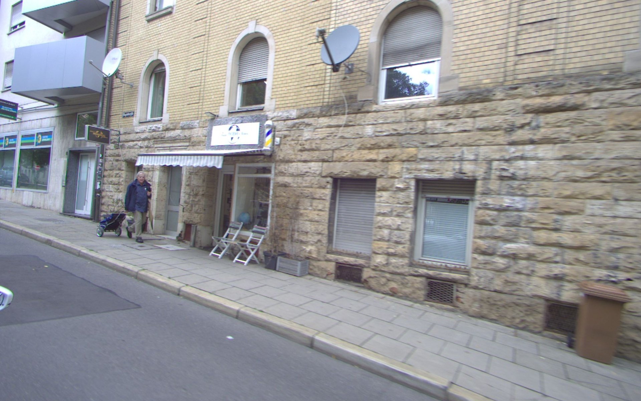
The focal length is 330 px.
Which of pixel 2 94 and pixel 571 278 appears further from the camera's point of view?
pixel 2 94

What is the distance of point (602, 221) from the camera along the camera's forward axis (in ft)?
15.0

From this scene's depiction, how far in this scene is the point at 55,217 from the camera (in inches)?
455

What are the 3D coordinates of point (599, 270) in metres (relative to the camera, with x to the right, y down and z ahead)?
(3.84, 0.82, 4.56)

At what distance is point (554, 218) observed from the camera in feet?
15.8

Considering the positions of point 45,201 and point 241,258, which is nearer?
point 241,258

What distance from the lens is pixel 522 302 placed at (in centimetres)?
498

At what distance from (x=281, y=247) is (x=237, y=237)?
1.39 m

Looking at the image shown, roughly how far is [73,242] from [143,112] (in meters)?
4.86

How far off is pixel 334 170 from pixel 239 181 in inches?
114

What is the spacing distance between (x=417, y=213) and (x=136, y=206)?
696cm

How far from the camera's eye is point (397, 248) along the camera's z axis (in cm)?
599

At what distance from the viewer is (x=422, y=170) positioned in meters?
5.84

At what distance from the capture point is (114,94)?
11.4m

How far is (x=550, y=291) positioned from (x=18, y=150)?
67.1ft

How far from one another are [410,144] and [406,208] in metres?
1.11

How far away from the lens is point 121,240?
336 inches

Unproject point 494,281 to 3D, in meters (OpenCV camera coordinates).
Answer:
(2.73, 1.09, 5.20)

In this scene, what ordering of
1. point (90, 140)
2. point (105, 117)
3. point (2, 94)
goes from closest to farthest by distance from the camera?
point (90, 140) < point (105, 117) < point (2, 94)

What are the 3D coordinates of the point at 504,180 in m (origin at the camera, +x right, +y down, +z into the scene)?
(2.89, -0.44, 5.20)

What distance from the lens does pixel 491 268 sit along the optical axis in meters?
5.22

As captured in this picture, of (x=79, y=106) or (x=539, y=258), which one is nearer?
(x=539, y=258)

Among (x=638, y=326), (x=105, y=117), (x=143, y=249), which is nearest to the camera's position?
(x=638, y=326)
